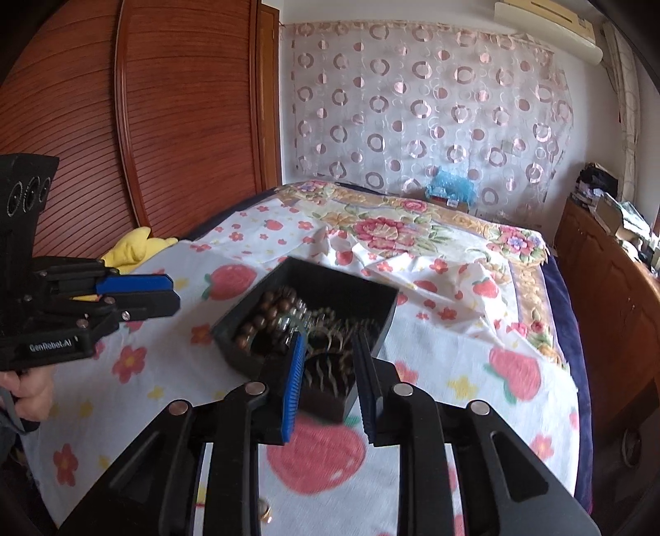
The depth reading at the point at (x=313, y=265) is 26.7 cm.
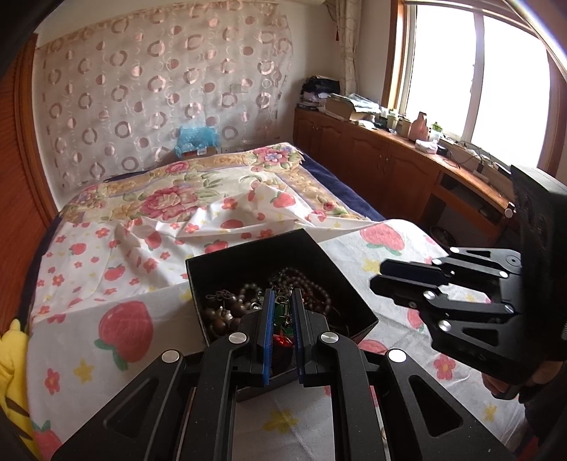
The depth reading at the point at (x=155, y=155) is 154.8 cm.
